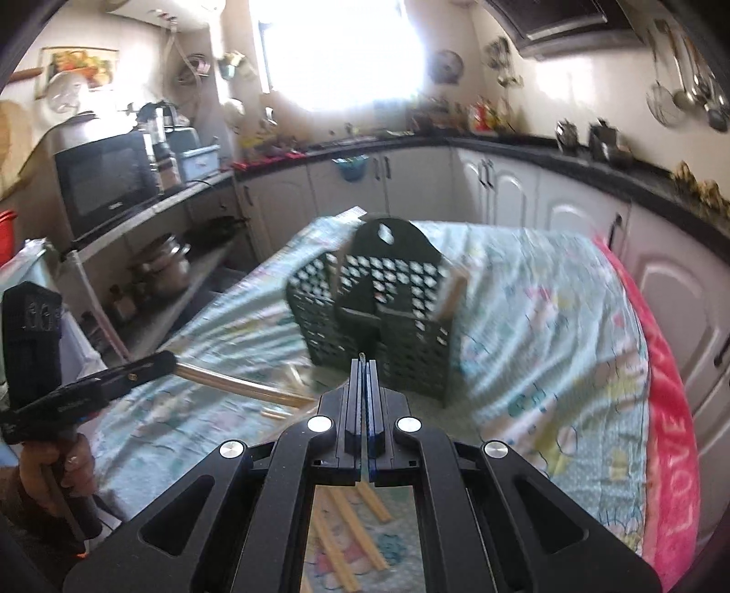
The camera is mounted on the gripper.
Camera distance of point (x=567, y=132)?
76.2 cm
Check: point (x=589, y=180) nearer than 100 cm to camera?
yes
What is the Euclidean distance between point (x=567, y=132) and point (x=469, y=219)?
73.3 cm
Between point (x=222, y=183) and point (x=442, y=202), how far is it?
129.9 cm
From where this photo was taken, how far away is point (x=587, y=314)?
30.8 cm
